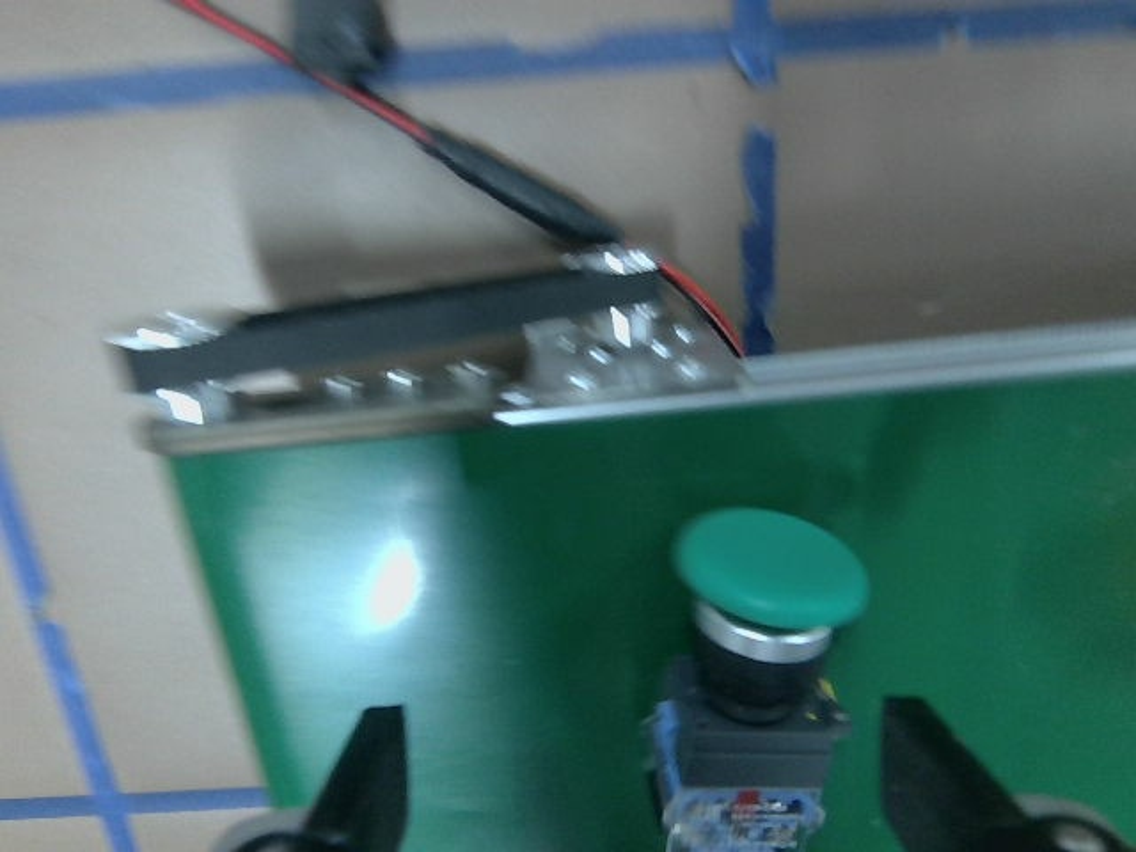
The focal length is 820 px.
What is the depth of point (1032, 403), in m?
0.176
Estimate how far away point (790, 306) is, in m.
0.243
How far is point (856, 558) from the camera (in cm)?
18.9
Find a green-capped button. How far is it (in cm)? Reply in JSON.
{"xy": [771, 568], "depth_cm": 18.1}
